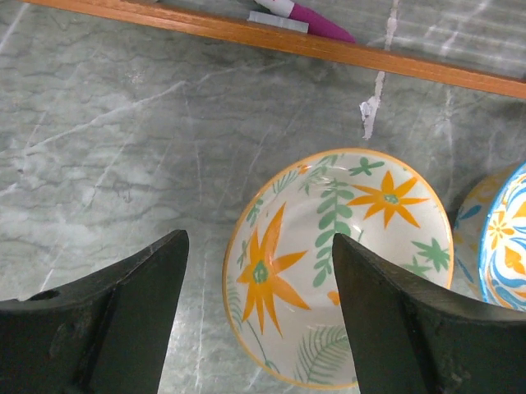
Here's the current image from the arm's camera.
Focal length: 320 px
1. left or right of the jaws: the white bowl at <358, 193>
right
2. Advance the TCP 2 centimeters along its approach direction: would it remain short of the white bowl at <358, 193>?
Yes.
